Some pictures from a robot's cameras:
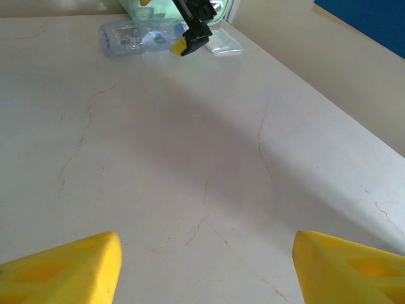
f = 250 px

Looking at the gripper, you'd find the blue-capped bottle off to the left in this shot.
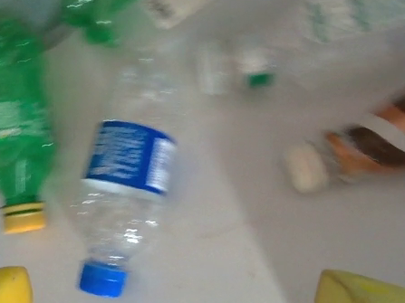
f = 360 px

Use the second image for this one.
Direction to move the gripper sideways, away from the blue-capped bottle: right.
